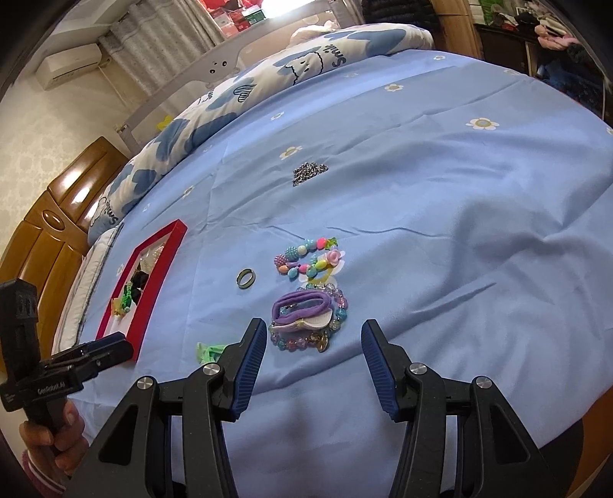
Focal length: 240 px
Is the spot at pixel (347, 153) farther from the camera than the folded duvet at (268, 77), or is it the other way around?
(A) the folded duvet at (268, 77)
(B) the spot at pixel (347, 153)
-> (A) the folded duvet at (268, 77)
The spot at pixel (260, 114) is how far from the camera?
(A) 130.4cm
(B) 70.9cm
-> (B) 70.9cm
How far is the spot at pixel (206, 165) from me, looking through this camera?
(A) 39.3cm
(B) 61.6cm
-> (B) 61.6cm
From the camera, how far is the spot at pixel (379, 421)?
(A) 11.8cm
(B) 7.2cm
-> (A) 11.8cm
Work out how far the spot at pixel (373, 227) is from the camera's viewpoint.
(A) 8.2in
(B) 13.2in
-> (A) 8.2in
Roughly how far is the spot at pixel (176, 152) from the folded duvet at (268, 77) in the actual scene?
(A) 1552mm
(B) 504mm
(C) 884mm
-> (B) 504mm
